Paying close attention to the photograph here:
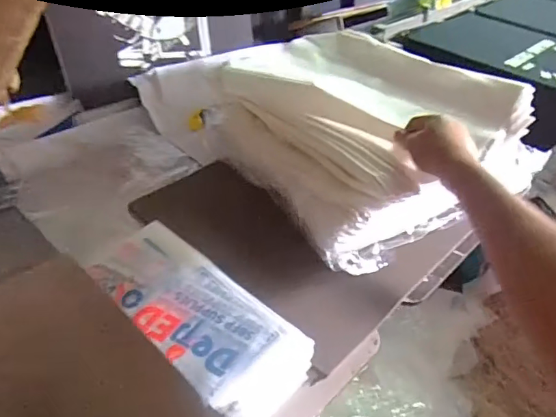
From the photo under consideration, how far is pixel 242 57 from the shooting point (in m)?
0.855

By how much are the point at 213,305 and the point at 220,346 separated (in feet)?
0.171

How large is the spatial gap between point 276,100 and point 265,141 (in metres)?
0.083

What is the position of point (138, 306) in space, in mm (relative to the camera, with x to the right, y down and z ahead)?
(-153, 108, 535)

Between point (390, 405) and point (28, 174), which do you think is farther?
point (390, 405)

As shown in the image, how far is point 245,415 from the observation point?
47.0 cm

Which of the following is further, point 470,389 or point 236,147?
point 470,389

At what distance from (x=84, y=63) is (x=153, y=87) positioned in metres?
0.122

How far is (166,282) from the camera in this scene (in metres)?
0.563

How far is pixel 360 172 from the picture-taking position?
24.56 inches

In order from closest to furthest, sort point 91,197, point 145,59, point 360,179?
point 360,179 < point 91,197 < point 145,59

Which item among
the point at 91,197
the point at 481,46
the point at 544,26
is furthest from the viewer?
the point at 544,26

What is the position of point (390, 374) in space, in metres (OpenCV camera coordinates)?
(0.331, 0.487, 1.401)

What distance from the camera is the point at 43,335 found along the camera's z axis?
41.0 cm

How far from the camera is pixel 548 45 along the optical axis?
1345 mm

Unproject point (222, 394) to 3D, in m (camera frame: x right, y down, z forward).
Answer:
(-0.053, 0.178, 0.463)

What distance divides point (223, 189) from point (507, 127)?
43.7cm

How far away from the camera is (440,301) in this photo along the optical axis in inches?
56.04

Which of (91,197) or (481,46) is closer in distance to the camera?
(91,197)

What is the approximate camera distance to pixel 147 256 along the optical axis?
1.951 feet

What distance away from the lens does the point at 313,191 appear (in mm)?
655

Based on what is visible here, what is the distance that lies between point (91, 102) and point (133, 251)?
37.7 cm

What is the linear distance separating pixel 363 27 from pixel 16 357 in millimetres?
1392
